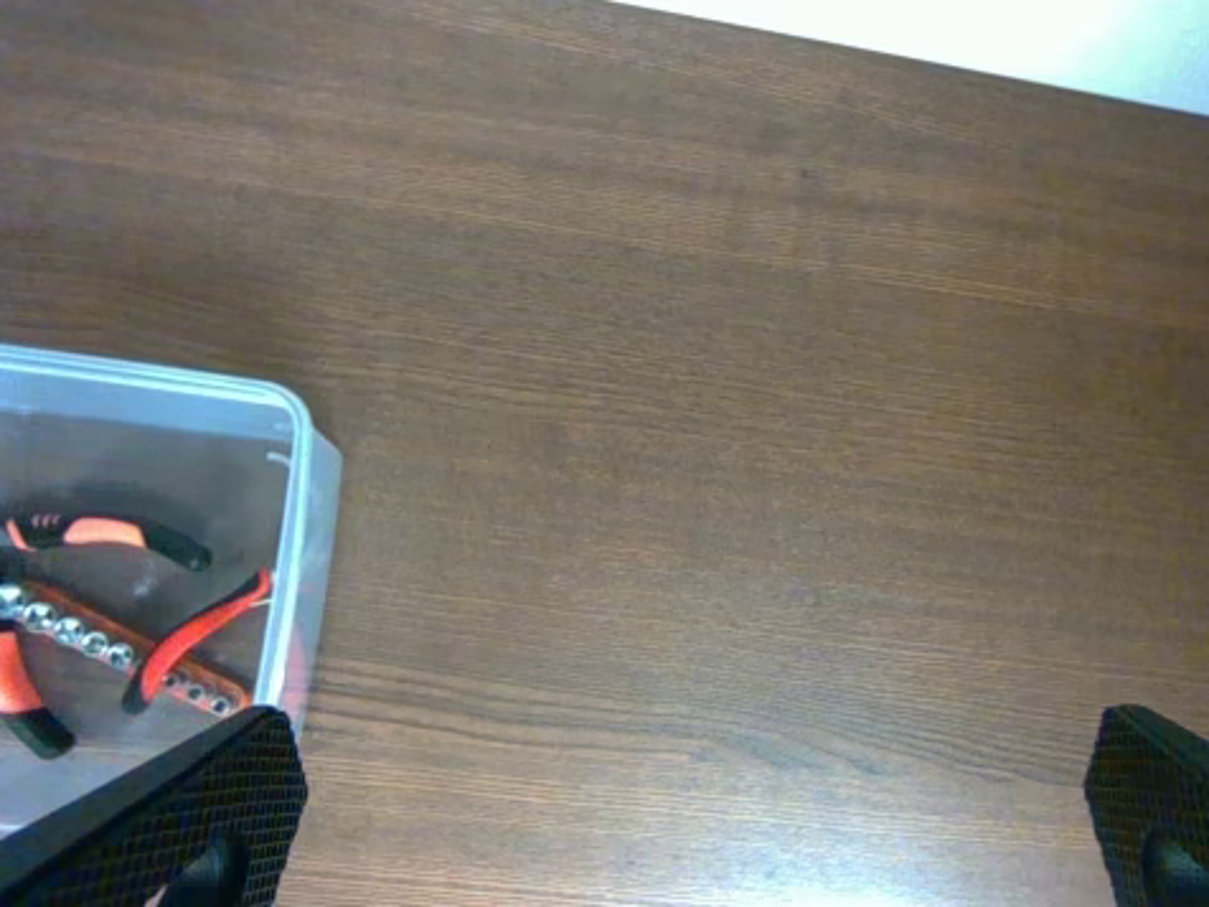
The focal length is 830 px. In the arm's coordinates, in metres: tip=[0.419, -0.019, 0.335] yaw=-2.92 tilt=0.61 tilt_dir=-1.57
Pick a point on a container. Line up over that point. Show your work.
Container: pixel (72, 435)
Going straight down, the gripper lands at: (581, 621)
Offset right in the image ≈ -0.258 m
Offset up in the image ≈ 0.089 m
Image right, in the arm's axes = (cos(yaw), sin(yaw)) = (cos(-2.92), sin(-2.92)) = (-0.976, -0.220)
Image up, in the arm's axes = (-sin(yaw), cos(yaw)) = (0.220, -0.976)
Move = offset right × image right + offset up × image up = -0.258 × (-0.976, -0.220) + 0.089 × (0.220, -0.976) = (0.271, -0.030) m
Target = tip + move = (0.419, -0.019) + (0.271, -0.030) = (0.690, -0.049) m
Distance to move = √(0.271² + (-0.030)²) = 0.273 m
Lined up already (within 0.02 m)? 0.273 ≥ 0.02, so no
